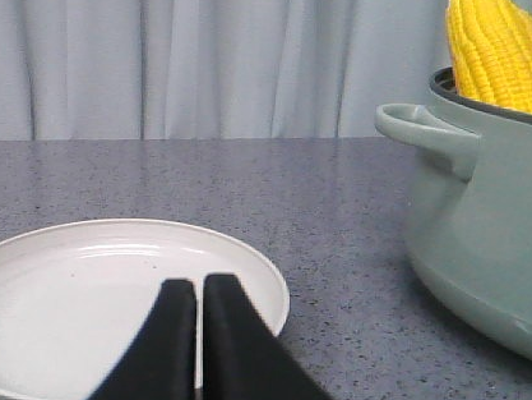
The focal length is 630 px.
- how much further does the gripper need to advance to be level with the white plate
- 0.204 meters
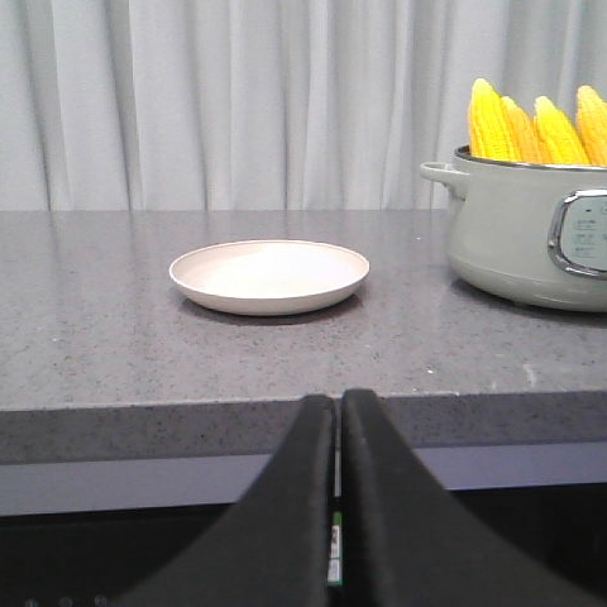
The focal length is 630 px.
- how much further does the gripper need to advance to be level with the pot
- 0.382 meters
